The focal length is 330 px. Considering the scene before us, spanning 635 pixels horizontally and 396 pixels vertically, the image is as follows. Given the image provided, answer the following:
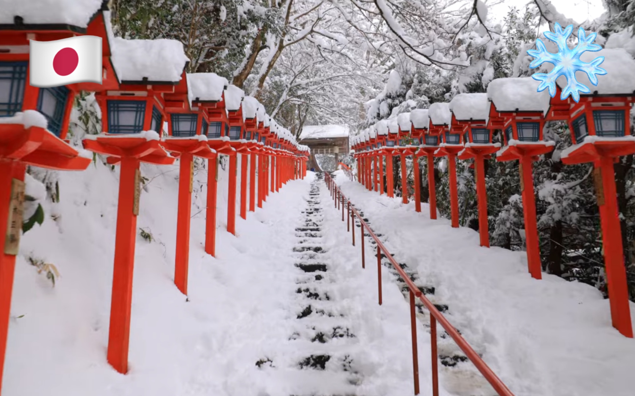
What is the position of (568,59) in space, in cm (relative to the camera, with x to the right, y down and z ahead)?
(266, -147, 349)

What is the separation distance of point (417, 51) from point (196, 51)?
609 cm

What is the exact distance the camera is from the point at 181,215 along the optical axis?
4574 millimetres

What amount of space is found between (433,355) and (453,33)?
5.26 m

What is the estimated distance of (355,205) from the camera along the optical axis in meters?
15.2

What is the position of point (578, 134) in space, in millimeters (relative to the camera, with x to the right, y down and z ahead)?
(3487, -846, 4414)

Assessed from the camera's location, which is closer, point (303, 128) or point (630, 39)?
point (630, 39)

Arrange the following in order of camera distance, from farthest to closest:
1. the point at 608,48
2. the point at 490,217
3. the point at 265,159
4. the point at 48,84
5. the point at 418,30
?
1. the point at 265,159
2. the point at 490,217
3. the point at 418,30
4. the point at 608,48
5. the point at 48,84

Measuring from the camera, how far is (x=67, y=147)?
2.06 meters

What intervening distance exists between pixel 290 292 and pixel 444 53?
16.2ft

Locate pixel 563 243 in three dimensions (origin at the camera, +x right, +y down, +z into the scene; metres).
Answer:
(5.54, 1.03, 7.43)

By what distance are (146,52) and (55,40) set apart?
1378 mm

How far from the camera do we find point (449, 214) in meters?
11.8

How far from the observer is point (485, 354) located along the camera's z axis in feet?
12.5

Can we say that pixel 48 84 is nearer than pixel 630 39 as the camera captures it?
Yes

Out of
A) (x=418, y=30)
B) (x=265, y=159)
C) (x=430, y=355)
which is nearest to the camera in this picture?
(x=430, y=355)

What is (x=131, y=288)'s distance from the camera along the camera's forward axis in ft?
10.1

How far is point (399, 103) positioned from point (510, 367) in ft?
48.5

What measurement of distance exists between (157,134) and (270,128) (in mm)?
9062

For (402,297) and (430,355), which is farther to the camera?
(402,297)

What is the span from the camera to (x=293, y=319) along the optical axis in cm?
458

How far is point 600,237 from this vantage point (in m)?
6.15

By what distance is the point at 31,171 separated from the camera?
327cm
